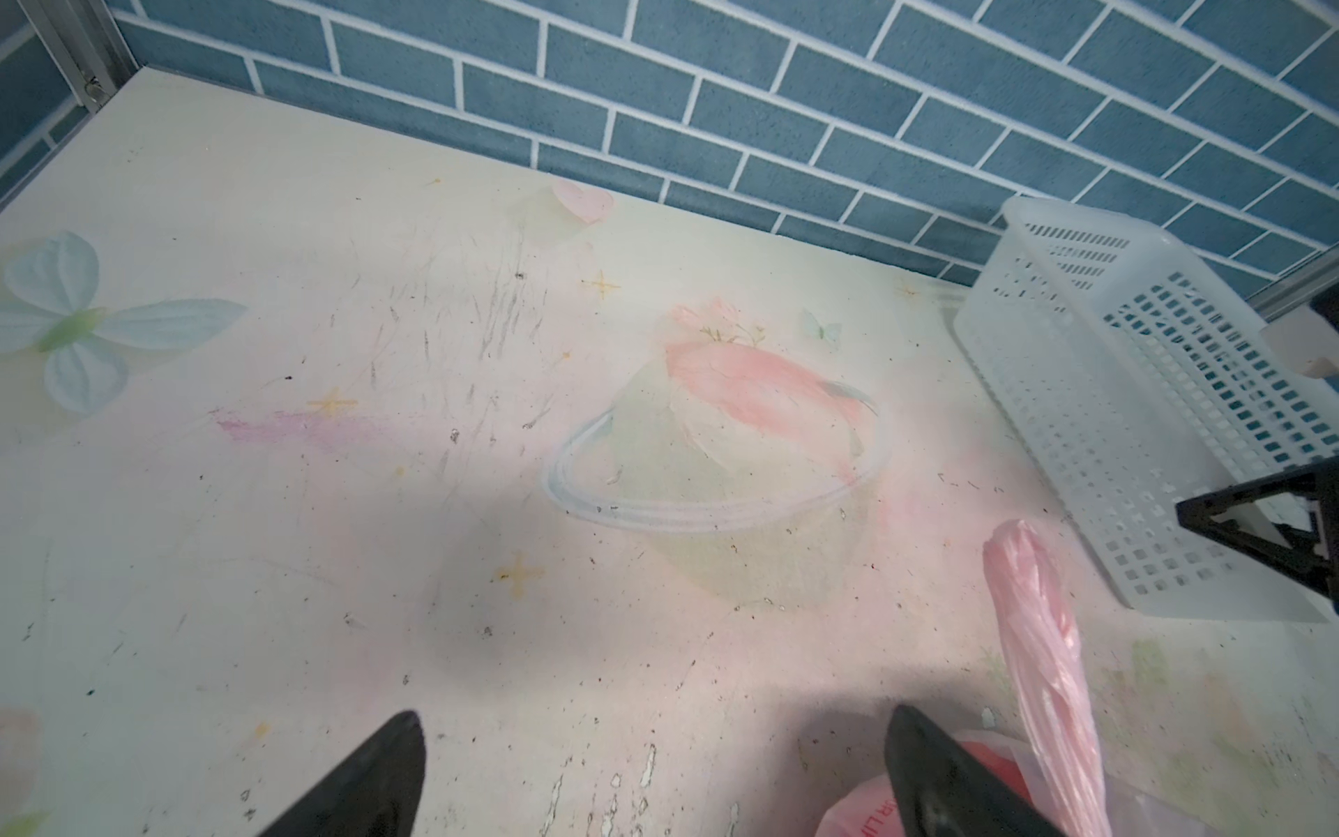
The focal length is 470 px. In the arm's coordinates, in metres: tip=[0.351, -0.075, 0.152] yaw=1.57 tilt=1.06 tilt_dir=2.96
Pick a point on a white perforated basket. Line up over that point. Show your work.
White perforated basket: at (1155, 408)
Spot straight below the gripper: (557, 744)
Offset right in the image ≈ 0.369 m
Offset up in the image ≈ 0.184 m
Image right, in the arm's axes = (cos(yaw), sin(yaw)) = (cos(1.57), sin(1.57)) = (0.001, 1.000)
Image up, in the arm's axes = (-sin(yaw), cos(yaw)) = (-1.000, 0.001)
Move = offset right · image right + offset up · image up = 0.369 · (0.001, 1.000) + 0.184 · (-1.000, 0.001) = (-0.184, 0.369) m
Goal = tip + move = (0.351, -0.075) + (-0.184, 0.369) = (0.167, 0.294) m
Distance to move = √((-0.184)² + 0.369²) = 0.412 m
Lined up to begin with (within 0.02 m)? 0.412 ≥ 0.02, so no
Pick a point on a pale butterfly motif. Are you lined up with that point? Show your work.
Pale butterfly motif: at (825, 333)
Spot straight below the gripper: (557, 744)
Offset right in the image ≈ 0.201 m
Offset up in the image ≈ 0.293 m
Image right, in the arm's axes = (cos(yaw), sin(yaw)) = (cos(1.57), sin(1.57)) = (0.001, 1.000)
Image up, in the arm's axes = (-sin(yaw), cos(yaw)) = (-1.000, 0.001)
Move = offset right · image right + offset up · image up = 0.201 · (0.001, 1.000) + 0.293 · (-1.000, 0.001) = (-0.293, 0.201) m
Goal = tip + move = (0.351, -0.075) + (-0.293, 0.201) = (0.058, 0.126) m
Distance to move = √((-0.293)² + 0.201²) = 0.355 m
Lined up (within 0.02 m)? 0.355 ≥ 0.02, so no
